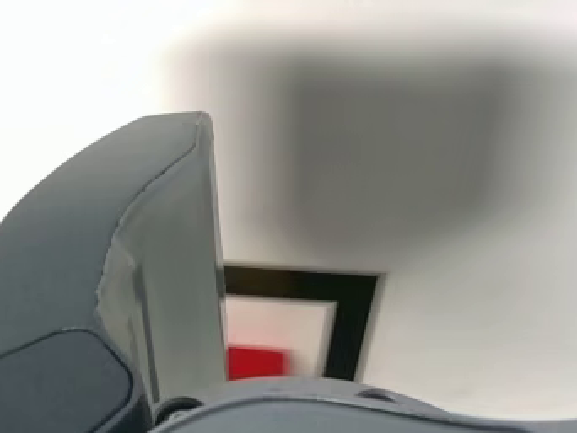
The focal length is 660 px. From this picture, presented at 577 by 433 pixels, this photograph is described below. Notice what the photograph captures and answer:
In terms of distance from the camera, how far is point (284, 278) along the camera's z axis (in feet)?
0.886

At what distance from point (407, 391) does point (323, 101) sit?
0.152m

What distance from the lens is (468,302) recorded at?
27.9cm

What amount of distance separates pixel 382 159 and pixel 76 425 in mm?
187

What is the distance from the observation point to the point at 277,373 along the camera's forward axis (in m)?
0.299

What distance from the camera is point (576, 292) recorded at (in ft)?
0.907

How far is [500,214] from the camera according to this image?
9.98 inches

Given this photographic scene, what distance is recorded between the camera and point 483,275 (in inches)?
10.67

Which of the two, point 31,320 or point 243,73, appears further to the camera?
point 243,73

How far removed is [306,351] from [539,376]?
0.102 meters

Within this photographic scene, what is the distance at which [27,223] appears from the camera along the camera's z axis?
0.088 m

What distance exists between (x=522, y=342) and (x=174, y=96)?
18.0 cm

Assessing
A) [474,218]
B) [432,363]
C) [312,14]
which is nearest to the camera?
[312,14]

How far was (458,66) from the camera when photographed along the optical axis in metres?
0.219

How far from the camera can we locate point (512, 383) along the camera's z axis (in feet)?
1.010

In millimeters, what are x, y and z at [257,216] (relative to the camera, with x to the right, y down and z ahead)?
(-12, 0, 252)

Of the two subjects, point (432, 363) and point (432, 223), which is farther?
point (432, 363)

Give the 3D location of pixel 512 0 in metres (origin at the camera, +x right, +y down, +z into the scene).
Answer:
(0.068, -0.066, 0.207)

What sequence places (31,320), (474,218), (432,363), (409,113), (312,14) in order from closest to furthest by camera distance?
(31,320) < (312,14) < (409,113) < (474,218) < (432,363)

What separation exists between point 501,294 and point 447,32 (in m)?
0.115

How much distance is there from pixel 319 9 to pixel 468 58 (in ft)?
0.166

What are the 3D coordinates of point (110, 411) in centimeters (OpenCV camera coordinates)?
(-1.8, 2.0, 6.5)

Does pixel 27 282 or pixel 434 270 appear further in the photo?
pixel 434 270
